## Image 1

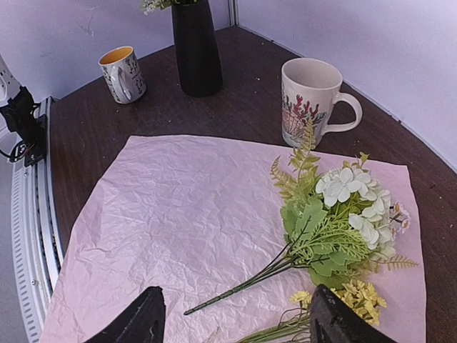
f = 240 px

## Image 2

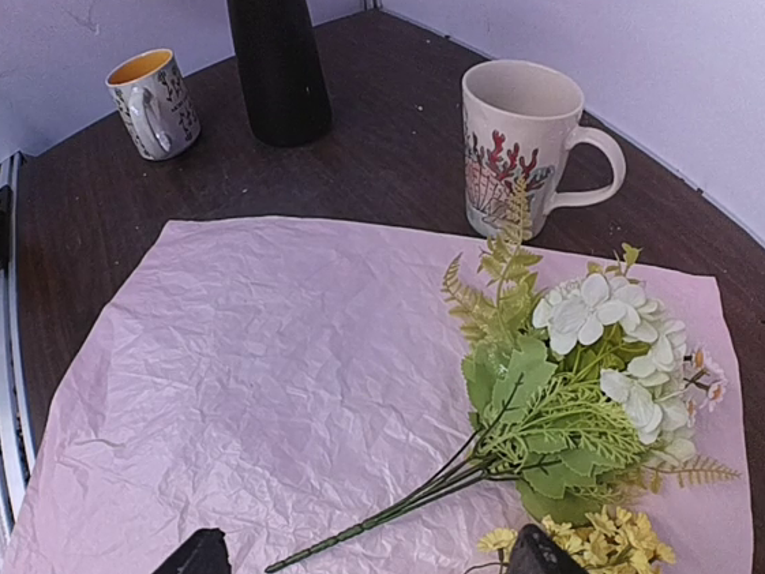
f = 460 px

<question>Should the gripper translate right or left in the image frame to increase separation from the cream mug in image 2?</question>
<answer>Left</answer>
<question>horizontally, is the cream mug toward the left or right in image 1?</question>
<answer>Right</answer>
